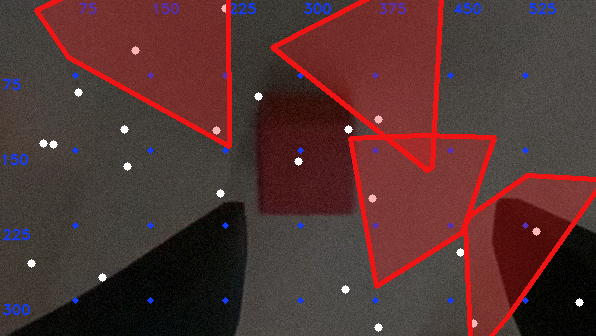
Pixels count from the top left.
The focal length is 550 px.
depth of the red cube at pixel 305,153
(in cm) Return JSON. {"value_cm": 16.4}
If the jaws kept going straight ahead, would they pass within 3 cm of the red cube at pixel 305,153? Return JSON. {"value": true}
